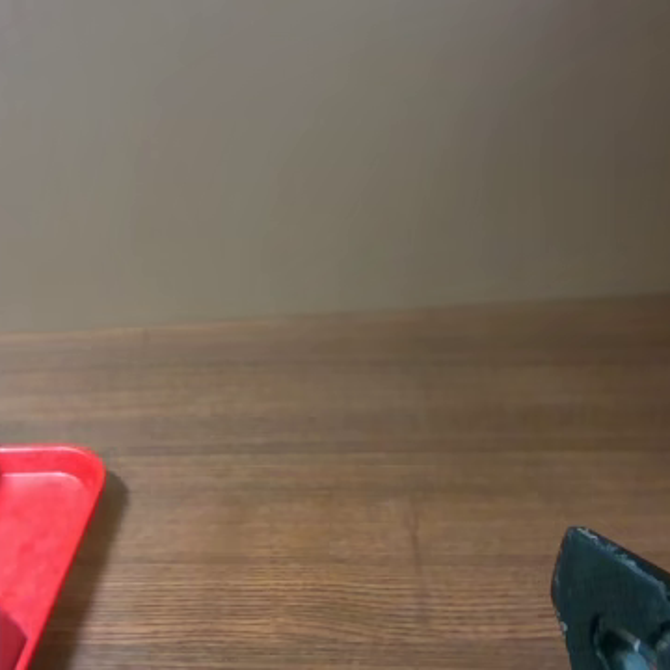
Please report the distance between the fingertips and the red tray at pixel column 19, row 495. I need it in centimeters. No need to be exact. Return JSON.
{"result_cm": 35}
